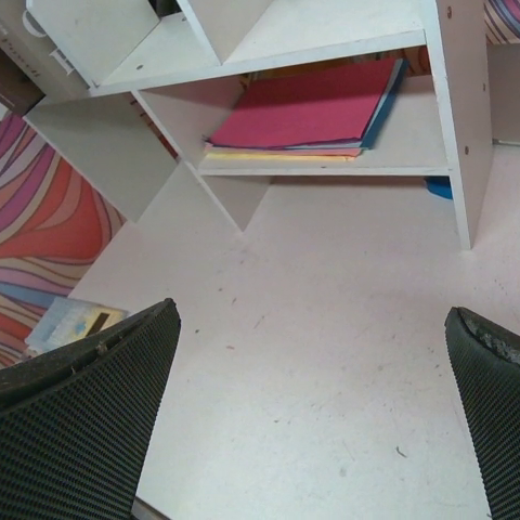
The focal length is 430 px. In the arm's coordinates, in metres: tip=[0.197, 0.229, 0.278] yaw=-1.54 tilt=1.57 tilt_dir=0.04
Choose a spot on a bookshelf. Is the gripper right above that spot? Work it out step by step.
Bookshelf: pixel (179, 62)
Spot straight below the gripper: (439, 486)
Gap right in the picture ≈ -0.157 m
Gap up in the picture ≈ 0.341 m
Picture right, in the arm's axes = (cos(yaw), sin(yaw)) = (cos(-1.54), sin(-1.54)) = (0.031, -1.000)
Picture up, in the arm's axes = (-sin(yaw), cos(yaw)) = (1.000, 0.031)
Move = gap right × picture right + gap up × picture up = -0.157 × (0.031, -1.000) + 0.341 × (1.000, 0.031) = (0.336, 0.168) m
New position = tip + move = (0.197, 0.229) + (0.336, 0.168) = (0.533, 0.397) m
Distance to move = √(0.336² + 0.168²) = 0.376 m
Lined up (within 0.02 m)? 0.376 ≥ 0.02, so no
